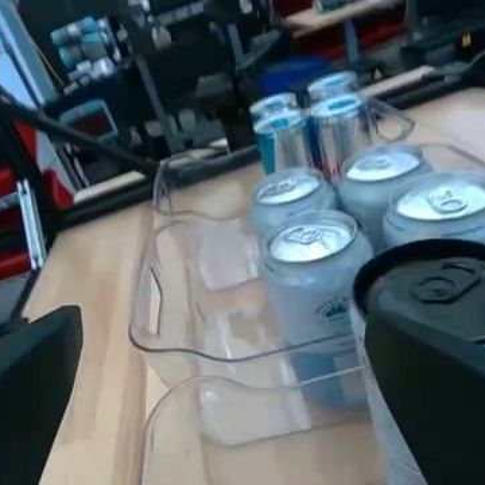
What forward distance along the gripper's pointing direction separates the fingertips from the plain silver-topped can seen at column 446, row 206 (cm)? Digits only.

13.8

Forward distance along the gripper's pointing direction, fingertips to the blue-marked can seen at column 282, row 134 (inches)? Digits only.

12.8

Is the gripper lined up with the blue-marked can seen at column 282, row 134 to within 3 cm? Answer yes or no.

no

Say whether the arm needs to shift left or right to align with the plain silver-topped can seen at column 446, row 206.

right

